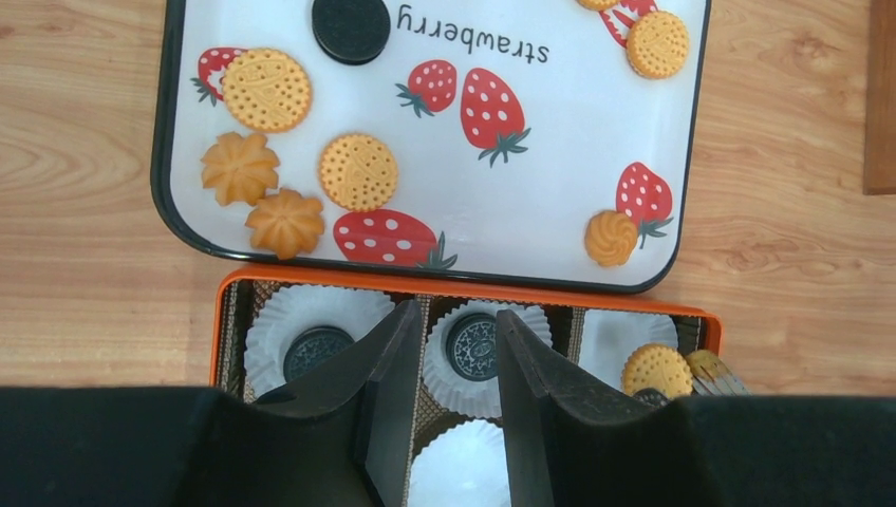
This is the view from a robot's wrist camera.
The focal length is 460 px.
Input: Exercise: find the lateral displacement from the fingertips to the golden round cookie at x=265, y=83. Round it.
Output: Left: 4 inches.
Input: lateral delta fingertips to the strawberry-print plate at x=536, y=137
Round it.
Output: Right: 2 inches.
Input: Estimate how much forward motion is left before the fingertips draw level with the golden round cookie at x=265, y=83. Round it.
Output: 6 inches.
